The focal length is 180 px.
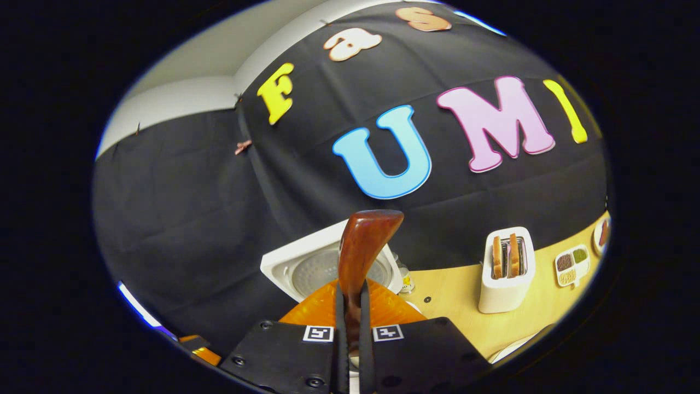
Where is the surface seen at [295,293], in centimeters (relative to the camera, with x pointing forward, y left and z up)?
(27.1, 10.3, -19.3)

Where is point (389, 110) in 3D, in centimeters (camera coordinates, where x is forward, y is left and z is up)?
(50.7, -13.2, 34.7)

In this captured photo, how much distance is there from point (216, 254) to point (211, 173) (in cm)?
47.1

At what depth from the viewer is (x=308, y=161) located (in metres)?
0.692

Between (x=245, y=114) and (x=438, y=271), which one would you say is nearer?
(x=438, y=271)

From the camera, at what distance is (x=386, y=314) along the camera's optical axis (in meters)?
0.082

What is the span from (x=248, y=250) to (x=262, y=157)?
1.815 feet

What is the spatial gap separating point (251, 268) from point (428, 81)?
122.9 centimetres

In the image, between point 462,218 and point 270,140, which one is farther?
point 270,140

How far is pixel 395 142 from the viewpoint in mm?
549

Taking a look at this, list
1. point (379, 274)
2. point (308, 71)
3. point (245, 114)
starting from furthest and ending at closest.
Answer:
point (245, 114), point (308, 71), point (379, 274)

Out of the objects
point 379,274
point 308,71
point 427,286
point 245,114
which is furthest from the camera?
point 245,114

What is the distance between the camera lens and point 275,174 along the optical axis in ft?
2.455

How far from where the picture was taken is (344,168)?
662 mm

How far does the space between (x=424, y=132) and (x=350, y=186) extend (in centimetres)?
35.9

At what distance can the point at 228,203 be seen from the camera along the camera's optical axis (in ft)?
2.480

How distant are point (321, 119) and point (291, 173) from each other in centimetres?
29.2

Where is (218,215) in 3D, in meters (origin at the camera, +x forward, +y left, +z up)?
(0.697, 0.667, -0.084)

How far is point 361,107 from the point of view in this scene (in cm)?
55.8

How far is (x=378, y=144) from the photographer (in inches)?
22.81

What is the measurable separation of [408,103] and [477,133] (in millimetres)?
246

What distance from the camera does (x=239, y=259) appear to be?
73.9 cm
